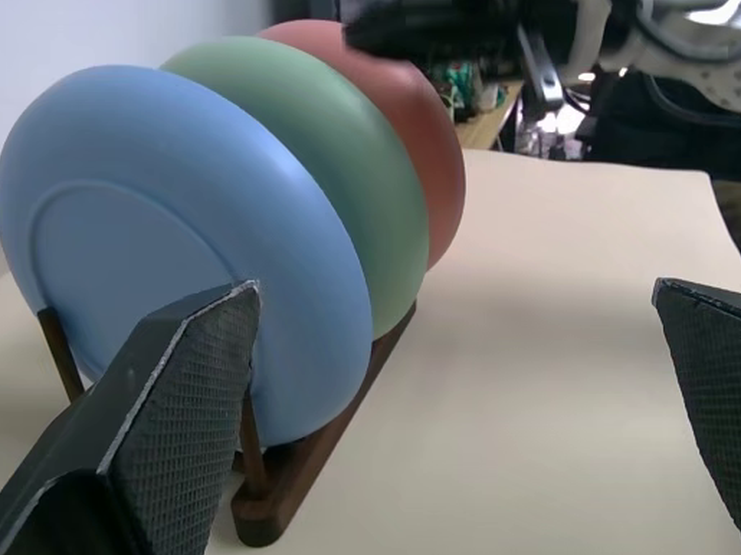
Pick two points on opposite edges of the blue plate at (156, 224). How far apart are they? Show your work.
Physical size: about 17.5 cm
Edges: (49, 90), (319, 427)
Size in pixels = sqrt((319 - 49)^2 + (427 - 90)^2) = 432 px
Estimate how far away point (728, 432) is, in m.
0.080
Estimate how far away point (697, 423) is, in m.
0.090
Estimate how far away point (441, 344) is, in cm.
37.8
